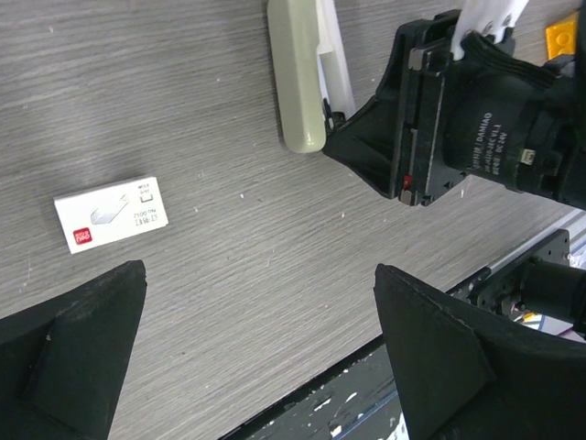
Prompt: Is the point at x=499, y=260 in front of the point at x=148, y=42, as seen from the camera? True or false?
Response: false

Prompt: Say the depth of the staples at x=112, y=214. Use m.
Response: about 0.215 m

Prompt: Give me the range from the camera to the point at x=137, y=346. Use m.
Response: about 0.251 m

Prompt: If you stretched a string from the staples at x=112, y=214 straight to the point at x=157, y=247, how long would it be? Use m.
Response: about 0.042 m

